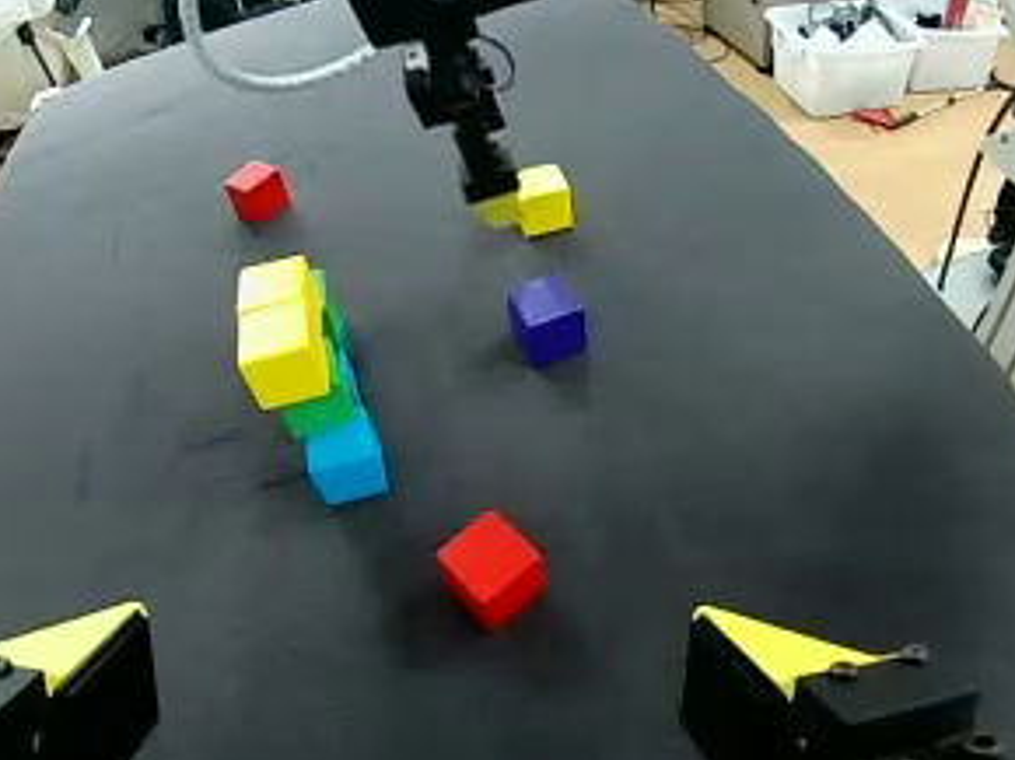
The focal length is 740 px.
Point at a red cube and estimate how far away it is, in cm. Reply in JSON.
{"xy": [495, 569], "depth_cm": 27.2}
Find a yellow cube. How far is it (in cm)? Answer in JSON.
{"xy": [285, 341], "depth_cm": 29.1}
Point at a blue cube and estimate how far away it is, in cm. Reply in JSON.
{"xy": [348, 471], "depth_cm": 32.5}
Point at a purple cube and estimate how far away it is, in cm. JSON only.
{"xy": [540, 306], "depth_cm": 36.0}
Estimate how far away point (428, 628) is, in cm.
29.0
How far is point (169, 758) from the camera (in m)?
0.27
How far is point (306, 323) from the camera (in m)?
0.30
